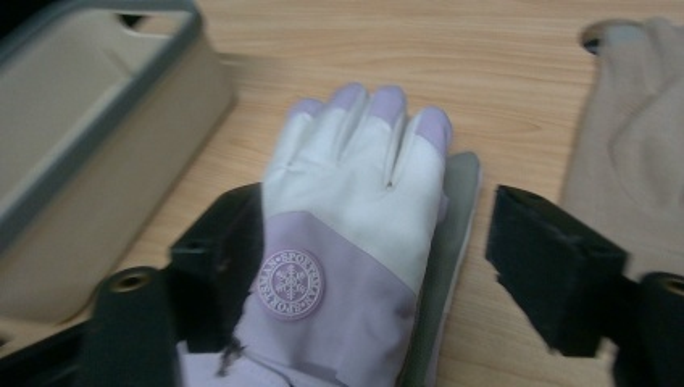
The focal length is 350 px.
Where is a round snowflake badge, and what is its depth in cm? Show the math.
Position in the image: (287, 278)
Edges: (289, 250), (289, 318)
Size in pixels = 318 - 250 = 68 px
Actual size ≈ 2.8 cm
Depth = focal length × actual size / size in pixels = 350 × 2.8 / 68 = 14.4 cm
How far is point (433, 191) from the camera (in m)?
0.16
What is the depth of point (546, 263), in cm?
7.3
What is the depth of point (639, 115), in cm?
21.5
